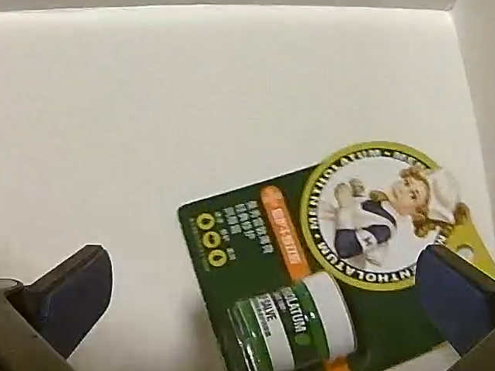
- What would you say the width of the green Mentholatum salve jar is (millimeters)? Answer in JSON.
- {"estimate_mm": 38}
